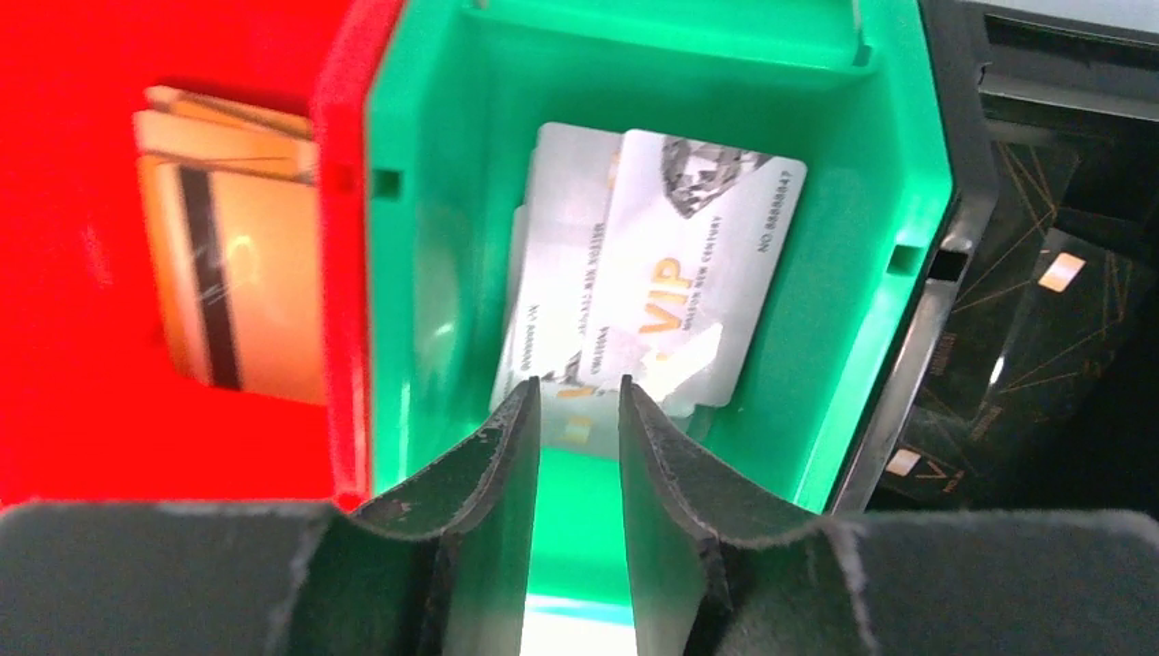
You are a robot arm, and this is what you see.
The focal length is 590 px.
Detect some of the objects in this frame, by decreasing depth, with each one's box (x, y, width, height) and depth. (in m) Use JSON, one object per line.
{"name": "orange card", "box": [142, 161, 182, 242], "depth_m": 0.200}
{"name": "red plastic bin", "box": [0, 0, 357, 504], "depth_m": 0.194}
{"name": "white VIP card", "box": [503, 205, 26, 122], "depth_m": 0.193}
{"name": "orange card", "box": [134, 111, 184, 71], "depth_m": 0.186}
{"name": "black plastic bin", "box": [832, 1, 327, 509], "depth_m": 0.185}
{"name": "orange card", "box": [145, 86, 168, 53], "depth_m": 0.183}
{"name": "white VIP card", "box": [578, 130, 228, 284], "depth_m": 0.177}
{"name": "white VIP card", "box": [508, 123, 113, 261], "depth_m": 0.175}
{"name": "green plastic bin", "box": [368, 0, 585, 608], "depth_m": 0.148}

